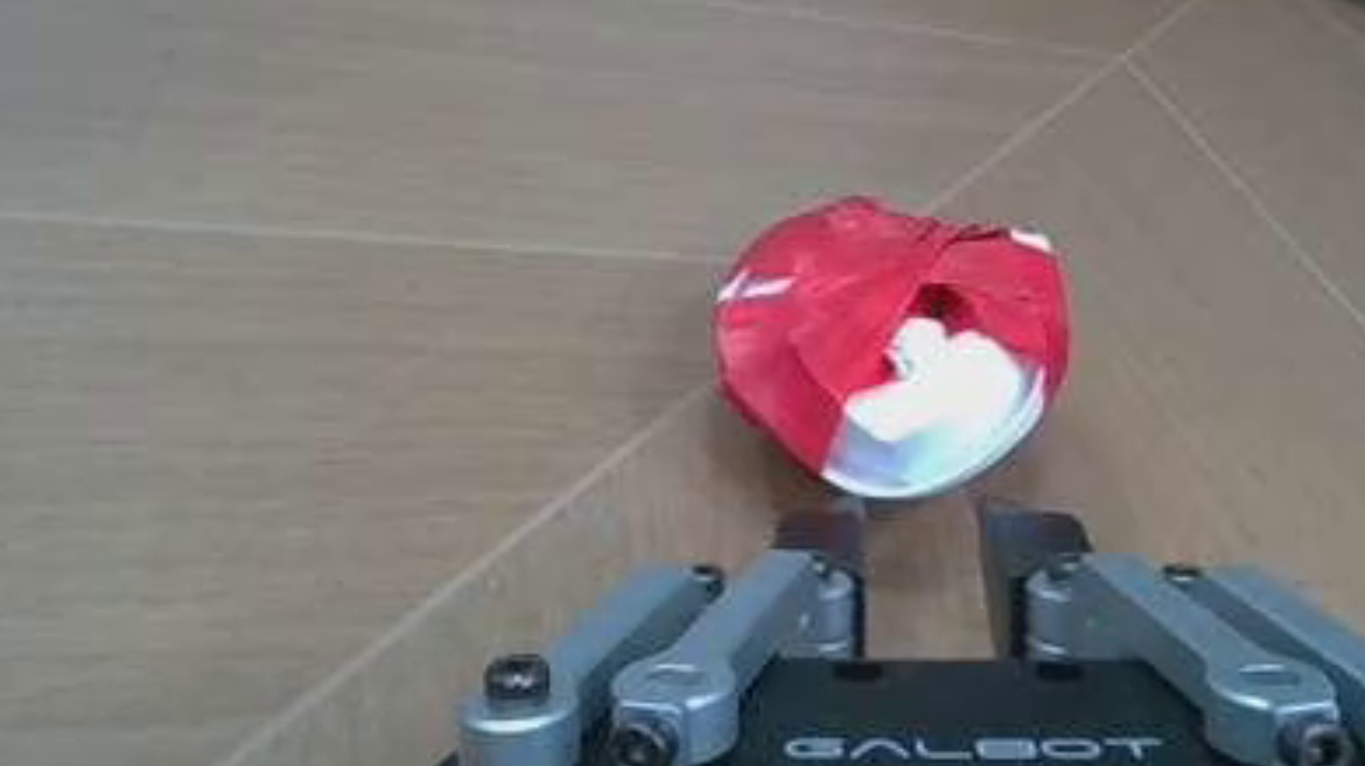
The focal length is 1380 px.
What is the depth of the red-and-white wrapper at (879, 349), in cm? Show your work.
True size ~ 6.2 cm
Edge pixels: (717, 315), (1059, 387)
Size in pixels = sqrt((1059 - 717)**2 + (387 - 315)**2) = 349 px
Distance from the camera = focal length * true size / size in pixels = 1380 * 6.2 / 349 = 24.5 cm
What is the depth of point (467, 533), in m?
0.218
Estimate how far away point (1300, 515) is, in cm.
28.1
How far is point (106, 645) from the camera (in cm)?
18.5
